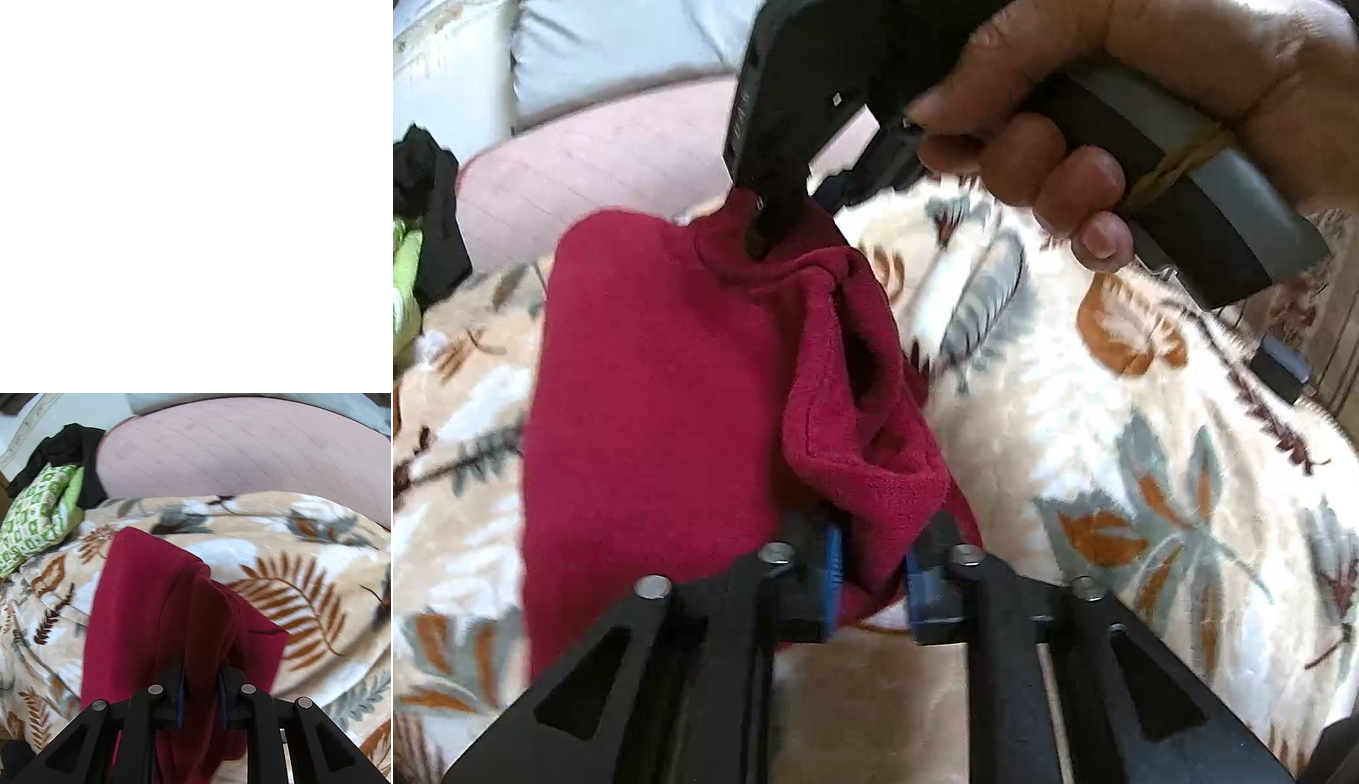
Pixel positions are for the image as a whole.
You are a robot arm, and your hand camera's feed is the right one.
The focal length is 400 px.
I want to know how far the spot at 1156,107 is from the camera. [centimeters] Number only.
6.1
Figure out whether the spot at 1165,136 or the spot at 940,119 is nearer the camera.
spot at 1165,136
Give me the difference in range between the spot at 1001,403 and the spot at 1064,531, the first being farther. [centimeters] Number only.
5.7
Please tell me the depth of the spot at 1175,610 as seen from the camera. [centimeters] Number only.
12.3
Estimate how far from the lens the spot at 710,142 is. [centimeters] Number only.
37.4
